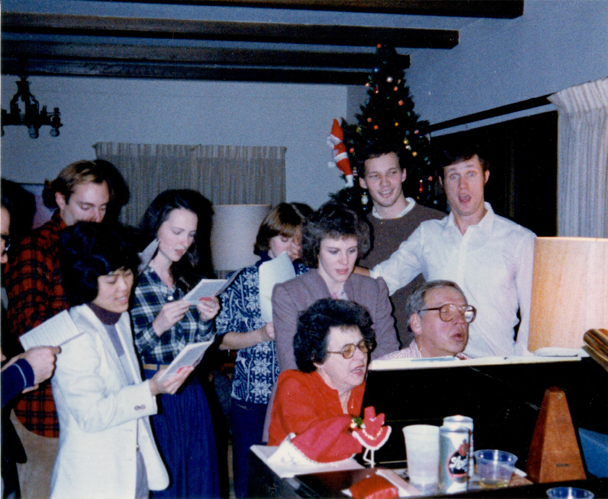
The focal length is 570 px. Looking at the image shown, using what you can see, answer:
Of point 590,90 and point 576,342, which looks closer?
point 576,342

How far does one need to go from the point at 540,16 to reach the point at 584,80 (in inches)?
24.7

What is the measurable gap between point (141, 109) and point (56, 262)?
4.87m

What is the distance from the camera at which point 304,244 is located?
7.55 ft

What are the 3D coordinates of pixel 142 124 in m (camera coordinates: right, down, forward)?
(-1.88, -1.45, 6.63)

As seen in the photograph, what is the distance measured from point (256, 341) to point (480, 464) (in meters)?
1.22

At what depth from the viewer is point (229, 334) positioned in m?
2.58

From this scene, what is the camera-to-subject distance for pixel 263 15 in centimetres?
466

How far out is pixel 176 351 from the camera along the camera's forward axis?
2207 millimetres

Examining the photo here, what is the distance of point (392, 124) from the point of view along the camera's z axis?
4.36 metres

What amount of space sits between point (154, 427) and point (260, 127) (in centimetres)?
528

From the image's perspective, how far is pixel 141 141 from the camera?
6.64 meters

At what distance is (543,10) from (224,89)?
3.99 m

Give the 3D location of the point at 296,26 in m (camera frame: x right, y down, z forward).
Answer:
(-0.07, -1.81, 4.64)

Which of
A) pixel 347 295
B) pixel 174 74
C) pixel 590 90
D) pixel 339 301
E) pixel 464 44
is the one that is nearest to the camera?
pixel 339 301

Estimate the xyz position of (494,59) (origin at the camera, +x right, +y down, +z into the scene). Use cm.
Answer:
(145, -145, 435)

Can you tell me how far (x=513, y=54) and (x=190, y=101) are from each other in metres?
3.91

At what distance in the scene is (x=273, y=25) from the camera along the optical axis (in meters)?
4.63

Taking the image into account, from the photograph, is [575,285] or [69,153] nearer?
[575,285]

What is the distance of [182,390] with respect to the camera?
7.19 ft

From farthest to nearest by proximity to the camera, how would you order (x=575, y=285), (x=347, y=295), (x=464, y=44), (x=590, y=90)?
(x=464, y=44), (x=590, y=90), (x=347, y=295), (x=575, y=285)

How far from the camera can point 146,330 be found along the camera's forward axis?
2158 mm

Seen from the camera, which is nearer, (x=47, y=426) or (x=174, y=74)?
(x=47, y=426)
